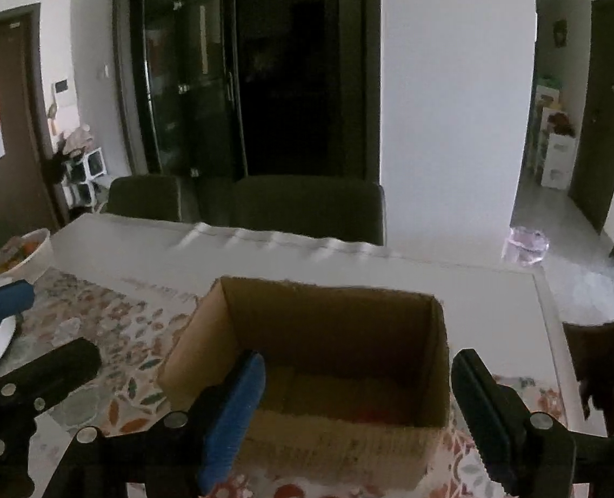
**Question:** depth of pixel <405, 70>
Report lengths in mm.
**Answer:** approximately 1101 mm

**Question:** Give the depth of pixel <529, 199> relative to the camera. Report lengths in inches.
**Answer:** approximately 99.3 in

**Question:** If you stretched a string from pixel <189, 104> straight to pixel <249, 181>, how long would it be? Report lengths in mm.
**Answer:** approximately 1214 mm

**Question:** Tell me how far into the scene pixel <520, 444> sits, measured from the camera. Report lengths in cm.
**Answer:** approximately 5.3 cm

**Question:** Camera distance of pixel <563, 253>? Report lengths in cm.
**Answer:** approximately 178.4 cm

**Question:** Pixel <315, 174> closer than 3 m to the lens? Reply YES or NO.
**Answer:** YES

